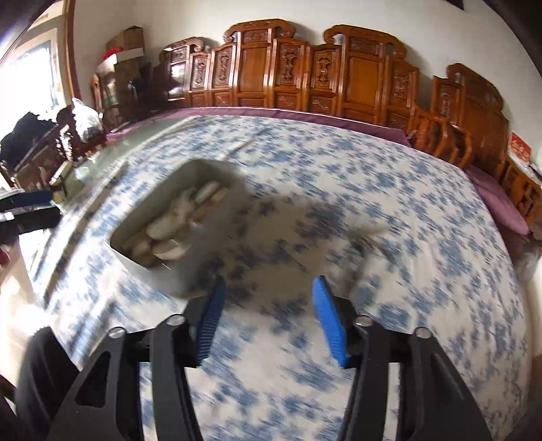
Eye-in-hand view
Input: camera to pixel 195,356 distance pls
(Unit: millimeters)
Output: 60 millimeters
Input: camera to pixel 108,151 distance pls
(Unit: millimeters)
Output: 592 millimeters
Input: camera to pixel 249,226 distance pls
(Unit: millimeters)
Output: 292 millimeters
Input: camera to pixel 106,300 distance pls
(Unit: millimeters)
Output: 200 millimeters
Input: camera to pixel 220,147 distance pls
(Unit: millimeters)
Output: 486 millimeters
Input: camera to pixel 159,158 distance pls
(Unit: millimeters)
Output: 467 millimeters
